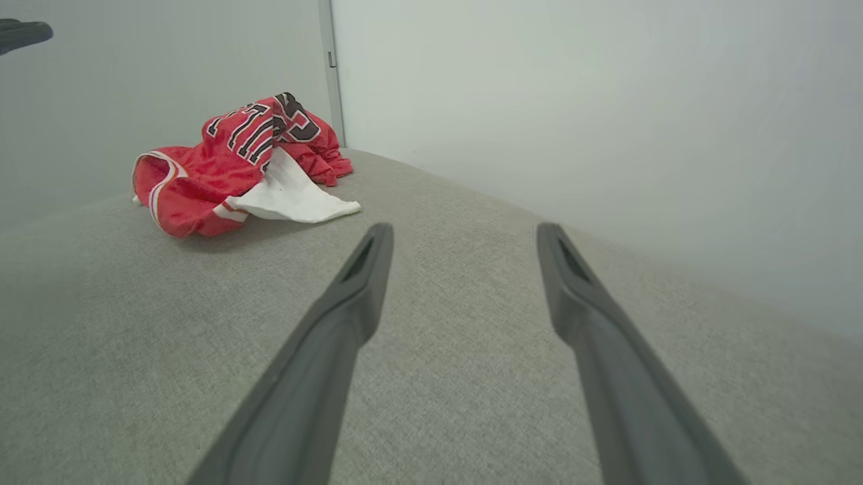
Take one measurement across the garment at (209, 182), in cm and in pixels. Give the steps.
Actual size ≈ 21.8 cm
Opposite edges: (140, 202), (338, 147)
Size in the image = √((338 − 140)² + (202 − 147)²) = 205 px
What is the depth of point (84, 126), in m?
0.585
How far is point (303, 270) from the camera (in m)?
0.293
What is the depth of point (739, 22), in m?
0.396
